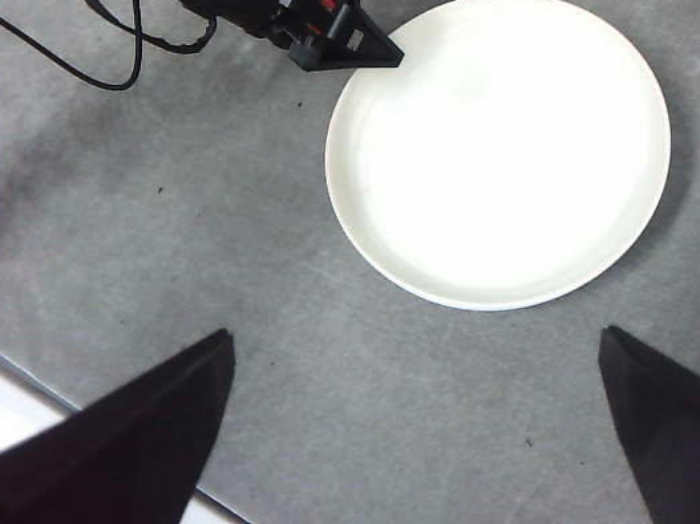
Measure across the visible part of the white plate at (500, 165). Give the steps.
True span: about 21.2 cm
Opposite edges: (385, 273), (616, 29)
Apparent span = sqrt((616 - 385)^2 + (273 - 29)^2) = 336 px
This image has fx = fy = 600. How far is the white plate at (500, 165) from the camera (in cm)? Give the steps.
Distance = focal length * true span / apparent span = 600 * 21.2 / 336 = 37.9 cm
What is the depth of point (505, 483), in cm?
31.9
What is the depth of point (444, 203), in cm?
38.6
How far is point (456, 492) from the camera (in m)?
0.323
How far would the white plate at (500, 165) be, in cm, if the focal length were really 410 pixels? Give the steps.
Distance = focal length * true span / apparent span = 410 * 21.2 / 336 = 25.9 cm
